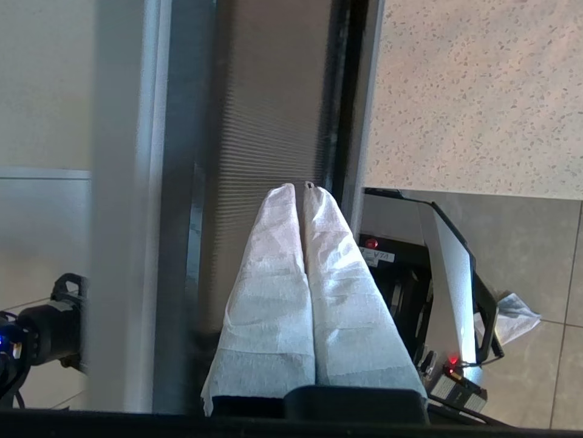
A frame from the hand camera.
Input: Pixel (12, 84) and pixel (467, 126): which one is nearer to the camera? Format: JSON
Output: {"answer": "pixel (467, 126)"}
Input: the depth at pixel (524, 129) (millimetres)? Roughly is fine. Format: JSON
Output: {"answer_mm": 323}
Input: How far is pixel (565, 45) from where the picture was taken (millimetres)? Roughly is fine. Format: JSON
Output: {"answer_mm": 309}
